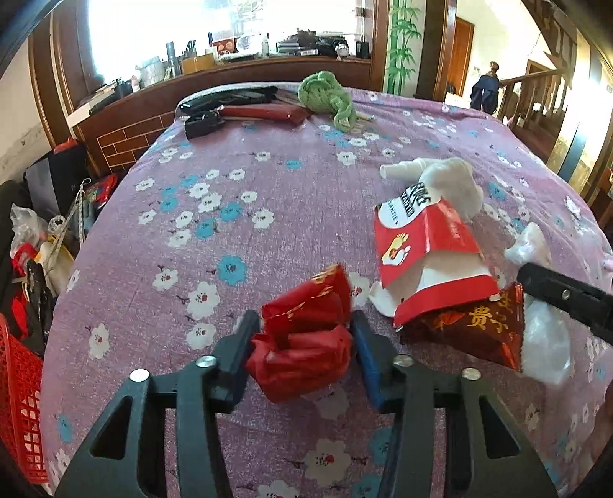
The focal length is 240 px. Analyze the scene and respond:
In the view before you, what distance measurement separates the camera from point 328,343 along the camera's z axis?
8.2 centimetres

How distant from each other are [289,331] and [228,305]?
5.4 centimetres

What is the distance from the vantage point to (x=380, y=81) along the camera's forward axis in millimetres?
587

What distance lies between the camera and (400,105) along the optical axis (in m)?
0.410

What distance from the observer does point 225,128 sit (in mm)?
314

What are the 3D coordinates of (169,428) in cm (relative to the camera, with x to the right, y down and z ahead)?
(-7.3, 9.4, 8.5)

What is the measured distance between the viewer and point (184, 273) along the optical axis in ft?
0.489

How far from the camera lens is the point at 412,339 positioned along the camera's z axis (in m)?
0.119

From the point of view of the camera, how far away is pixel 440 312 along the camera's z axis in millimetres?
99

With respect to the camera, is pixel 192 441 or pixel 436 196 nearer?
pixel 192 441

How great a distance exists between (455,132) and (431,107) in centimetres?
12.8

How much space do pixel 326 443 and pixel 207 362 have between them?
71 millimetres

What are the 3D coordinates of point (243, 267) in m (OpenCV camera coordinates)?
(-0.041, 0.008, 0.153)

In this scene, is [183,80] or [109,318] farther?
[183,80]

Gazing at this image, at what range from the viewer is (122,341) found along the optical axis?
0.113 m

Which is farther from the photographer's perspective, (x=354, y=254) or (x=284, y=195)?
(x=284, y=195)

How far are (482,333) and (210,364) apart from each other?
0.391 ft
